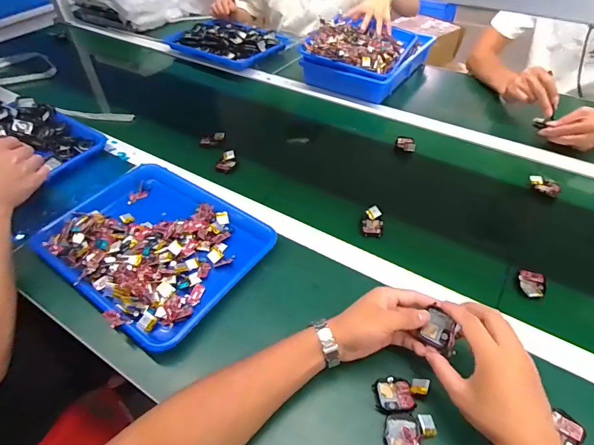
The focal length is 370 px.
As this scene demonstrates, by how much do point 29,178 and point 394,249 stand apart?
57.0cm

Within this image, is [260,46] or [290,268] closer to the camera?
[290,268]

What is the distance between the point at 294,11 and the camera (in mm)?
1231

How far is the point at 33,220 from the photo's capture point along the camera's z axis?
0.63 m

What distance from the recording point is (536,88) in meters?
0.76

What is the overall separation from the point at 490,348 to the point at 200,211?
0.45m

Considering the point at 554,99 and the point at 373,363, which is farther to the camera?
the point at 554,99

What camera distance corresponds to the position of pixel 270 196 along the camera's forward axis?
0.69 metres

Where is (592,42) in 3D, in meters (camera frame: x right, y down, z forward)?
(0.678, -0.414, 0.853)

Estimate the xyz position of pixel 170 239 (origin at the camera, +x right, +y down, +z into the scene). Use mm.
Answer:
(-199, 26, 584)

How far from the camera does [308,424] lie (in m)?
0.42

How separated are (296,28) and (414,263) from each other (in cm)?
100.2

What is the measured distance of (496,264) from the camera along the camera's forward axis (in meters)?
0.56

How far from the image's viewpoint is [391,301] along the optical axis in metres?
0.44

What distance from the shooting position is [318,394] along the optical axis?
1.441 ft

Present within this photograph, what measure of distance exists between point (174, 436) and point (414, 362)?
29.3 cm

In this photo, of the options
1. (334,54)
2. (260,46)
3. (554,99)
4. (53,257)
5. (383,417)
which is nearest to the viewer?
(383,417)

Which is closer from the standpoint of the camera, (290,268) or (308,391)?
(308,391)

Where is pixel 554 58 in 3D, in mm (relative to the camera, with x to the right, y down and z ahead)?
(641, -409, 925)

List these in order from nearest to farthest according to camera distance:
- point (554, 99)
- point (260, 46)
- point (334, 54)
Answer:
point (554, 99) < point (334, 54) < point (260, 46)

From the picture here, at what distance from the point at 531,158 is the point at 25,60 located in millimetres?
1318

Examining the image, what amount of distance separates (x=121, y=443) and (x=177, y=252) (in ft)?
0.89

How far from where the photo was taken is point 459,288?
56.4cm
